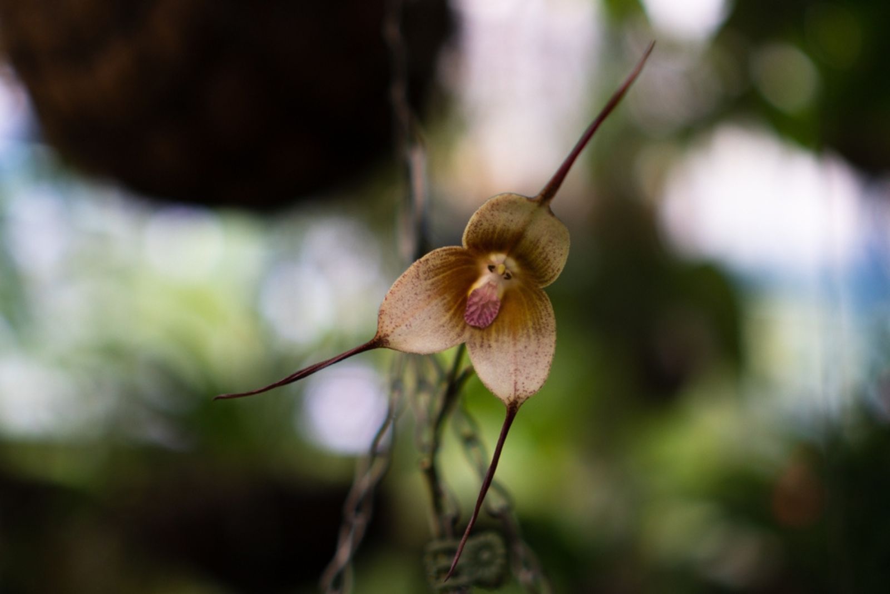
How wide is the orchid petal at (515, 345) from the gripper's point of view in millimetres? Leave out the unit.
18
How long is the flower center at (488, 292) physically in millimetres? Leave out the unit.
17
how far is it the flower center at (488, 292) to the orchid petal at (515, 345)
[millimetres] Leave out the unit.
14
